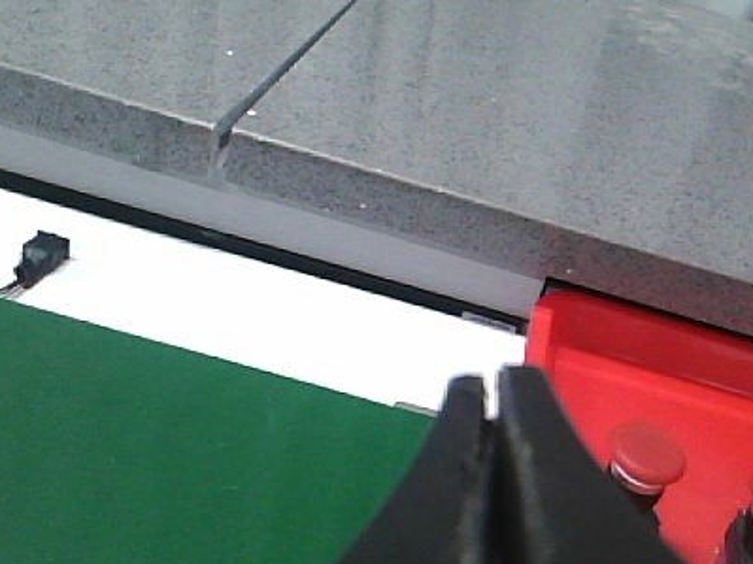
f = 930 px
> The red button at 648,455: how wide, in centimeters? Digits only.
3.5
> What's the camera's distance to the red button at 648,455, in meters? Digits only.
0.435
